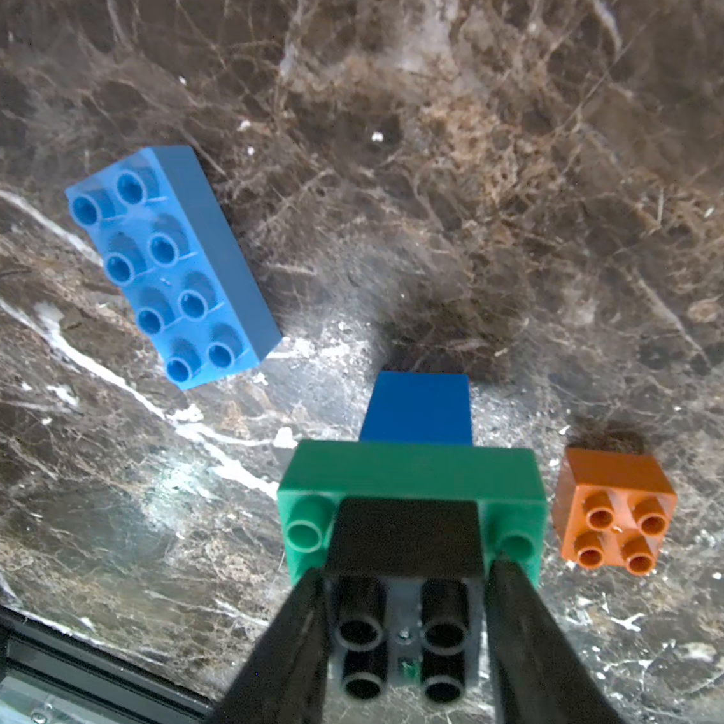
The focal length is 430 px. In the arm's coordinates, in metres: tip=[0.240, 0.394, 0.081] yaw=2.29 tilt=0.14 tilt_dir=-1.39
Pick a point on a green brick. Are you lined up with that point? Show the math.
Green brick: pixel (334, 471)
Where the gripper would land: (415, 587)
Error right in the image ≈ -0.023 m
Error up in the image ≈ 0.015 m
Image right, in the arm's axes = (cos(yaw), sin(yaw)) = (cos(2.29), sin(2.29)) = (-0.659, 0.752)
Image up, in the arm's axes = (-sin(yaw), cos(yaw)) = (-0.752, -0.659)
Move = error right * image right + error up * image up = -0.023 * (-0.659, 0.752) + 0.015 * (-0.752, -0.659) = (0.004, -0.027) m
Target = tip + move = (0.240, 0.394) + (0.004, -0.027) = (0.244, 0.367) m
Distance to move = sqrt(0.004^2 + (-0.027)^2) = 0.027 m
Lined up (within 0.02 m)? 0.027 >= 0.02, so no
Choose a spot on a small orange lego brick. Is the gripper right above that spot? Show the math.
Small orange lego brick: pixel (614, 503)
Where the gripper would land: (415, 587)
Error right in the image ≈ 0.059 m
Error up in the image ≈ -0.016 m (measured parallel to the ground, though from here the point appears above the landing spot)
Image right, in the arm's axes = (cos(yaw), sin(yaw)) = (cos(2.29), sin(2.29)) = (-0.659, 0.752)
Image up, in the arm's axes = (-sin(yaw), cos(yaw)) = (-0.752, -0.659)
Move = error right * image right + error up * image up = 0.059 * (-0.659, 0.752) + (-0.016) * (-0.752, -0.659) = (-0.027, 0.055) m
Target = tip + move = (0.240, 0.394) + (-0.027, 0.055) = (0.213, 0.449) m
Distance to move = sqrt((-0.027)^2 + 0.055^2) = 0.061 m
Lined up (within 0.02 m)? 0.061 >= 0.02, so no
